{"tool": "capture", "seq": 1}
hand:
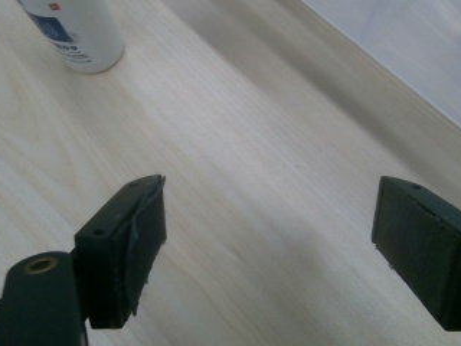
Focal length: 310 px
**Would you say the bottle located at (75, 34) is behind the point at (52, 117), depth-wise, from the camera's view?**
No

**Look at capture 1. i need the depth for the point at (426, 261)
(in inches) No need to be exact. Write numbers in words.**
Three inches

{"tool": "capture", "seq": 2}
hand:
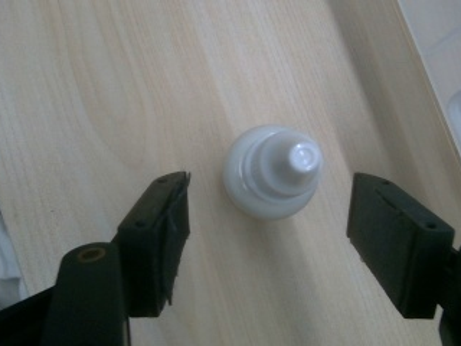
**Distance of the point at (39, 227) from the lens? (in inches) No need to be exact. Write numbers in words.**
Six inches

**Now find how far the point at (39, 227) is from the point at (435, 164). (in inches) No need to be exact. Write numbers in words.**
Seven inches

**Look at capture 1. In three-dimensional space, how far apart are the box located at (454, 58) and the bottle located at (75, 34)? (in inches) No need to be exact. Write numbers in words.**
Seven inches

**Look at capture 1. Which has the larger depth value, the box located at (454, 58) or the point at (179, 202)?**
The box located at (454, 58)

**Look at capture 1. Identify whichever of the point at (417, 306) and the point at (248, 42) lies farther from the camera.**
The point at (248, 42)

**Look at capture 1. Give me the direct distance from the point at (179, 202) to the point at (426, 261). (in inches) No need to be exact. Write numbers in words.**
Four inches

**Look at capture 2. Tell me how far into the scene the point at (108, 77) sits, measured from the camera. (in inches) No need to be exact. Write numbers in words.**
Six inches

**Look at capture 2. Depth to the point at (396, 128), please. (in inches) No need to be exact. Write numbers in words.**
Six inches

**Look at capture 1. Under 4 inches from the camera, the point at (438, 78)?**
No

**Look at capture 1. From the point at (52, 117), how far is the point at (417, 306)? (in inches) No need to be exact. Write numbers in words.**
Seven inches

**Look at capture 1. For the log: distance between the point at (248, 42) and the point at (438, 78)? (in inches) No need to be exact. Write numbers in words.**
Four inches

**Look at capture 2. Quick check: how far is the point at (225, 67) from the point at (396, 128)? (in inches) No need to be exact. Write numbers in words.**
Four inches

